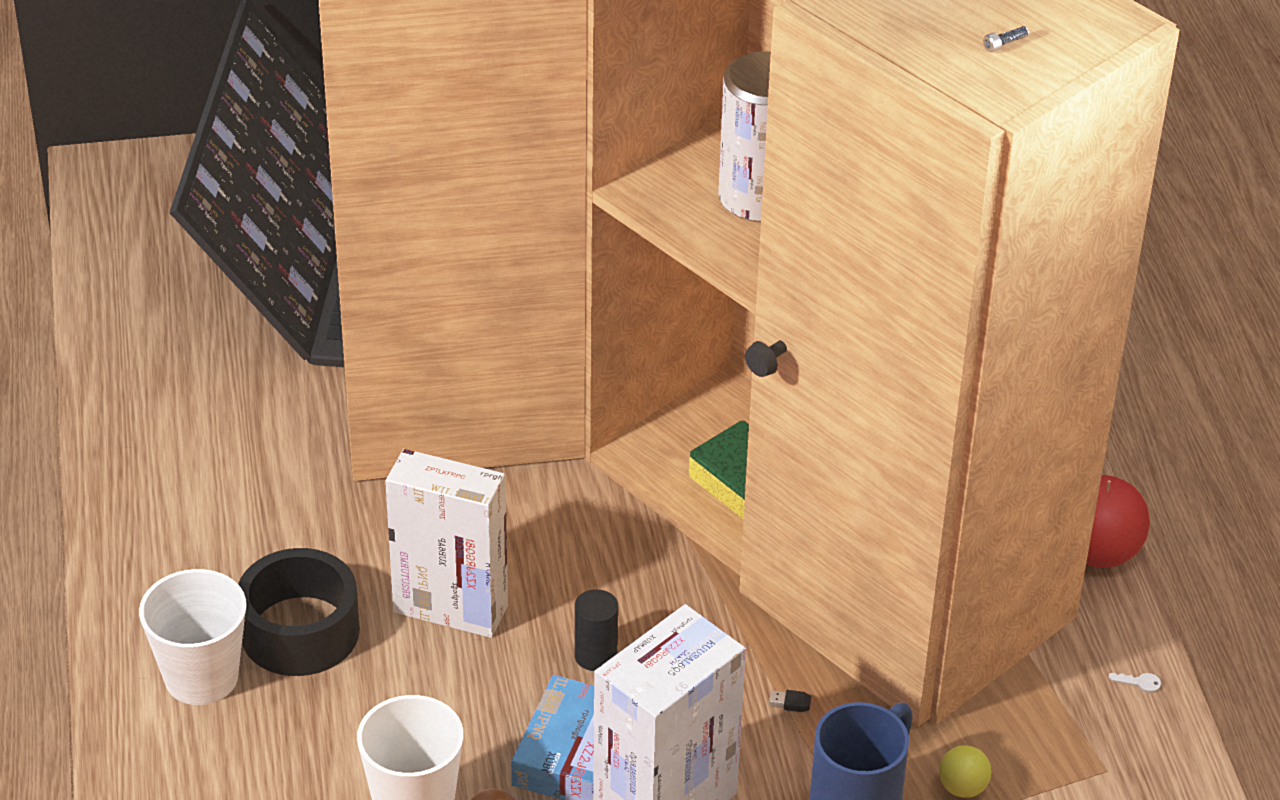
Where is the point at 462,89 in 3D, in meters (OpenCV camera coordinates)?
(-0.135, -0.236, 2.226)

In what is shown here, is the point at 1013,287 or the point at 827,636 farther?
the point at 827,636

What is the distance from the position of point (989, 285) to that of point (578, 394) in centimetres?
55.5

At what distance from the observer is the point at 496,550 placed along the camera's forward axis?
231.5 cm

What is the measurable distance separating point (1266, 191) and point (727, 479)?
206.7 centimetres

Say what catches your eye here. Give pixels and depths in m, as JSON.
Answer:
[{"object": "cylinder", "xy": [595, 628], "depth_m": 2.306}]

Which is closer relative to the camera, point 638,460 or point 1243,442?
point 638,460

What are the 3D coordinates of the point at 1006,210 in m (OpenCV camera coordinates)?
(0.244, -0.126, 1.950)

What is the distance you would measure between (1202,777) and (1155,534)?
1524 millimetres

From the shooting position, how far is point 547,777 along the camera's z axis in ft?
7.320

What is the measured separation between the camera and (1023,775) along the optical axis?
2.269 metres

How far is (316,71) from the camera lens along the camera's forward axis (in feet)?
9.236

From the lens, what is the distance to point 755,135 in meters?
2.224

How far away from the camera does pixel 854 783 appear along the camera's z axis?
215.4 cm

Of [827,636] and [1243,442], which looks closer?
[827,636]

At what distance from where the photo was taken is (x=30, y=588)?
367.0 cm

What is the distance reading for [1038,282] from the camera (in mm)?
2037

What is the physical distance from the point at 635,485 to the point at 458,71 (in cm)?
43.8
